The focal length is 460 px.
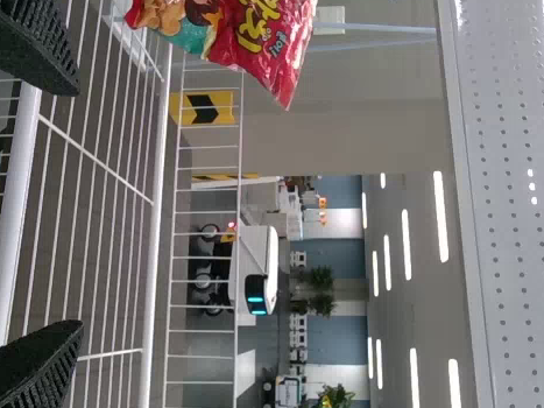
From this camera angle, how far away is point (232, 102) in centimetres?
171.4

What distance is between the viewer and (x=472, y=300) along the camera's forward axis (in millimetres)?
476

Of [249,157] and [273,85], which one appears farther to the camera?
[249,157]

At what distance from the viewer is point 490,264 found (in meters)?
0.484

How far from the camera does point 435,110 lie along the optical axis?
1.709 m

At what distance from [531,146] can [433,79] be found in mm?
1225

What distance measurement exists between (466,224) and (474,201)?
2.9cm

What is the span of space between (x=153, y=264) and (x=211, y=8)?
292 millimetres

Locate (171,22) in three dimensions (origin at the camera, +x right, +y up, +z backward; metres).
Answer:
(-0.105, 0.191, -0.479)

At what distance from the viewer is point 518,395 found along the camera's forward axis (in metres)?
0.444

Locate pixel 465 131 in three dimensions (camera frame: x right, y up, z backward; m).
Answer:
(0.220, 0.083, -0.527)

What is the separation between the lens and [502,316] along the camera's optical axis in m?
0.467

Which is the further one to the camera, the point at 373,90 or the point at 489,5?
the point at 373,90

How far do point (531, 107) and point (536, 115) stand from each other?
0.011 m

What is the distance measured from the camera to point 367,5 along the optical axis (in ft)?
5.812

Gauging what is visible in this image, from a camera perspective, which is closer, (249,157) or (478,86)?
(478,86)

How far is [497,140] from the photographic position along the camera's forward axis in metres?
0.521

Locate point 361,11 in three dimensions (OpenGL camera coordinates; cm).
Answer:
(34.4, 74.3, -176.8)

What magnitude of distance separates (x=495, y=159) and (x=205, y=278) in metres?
3.597

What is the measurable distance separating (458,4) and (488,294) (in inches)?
13.94

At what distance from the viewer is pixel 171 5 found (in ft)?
1.547
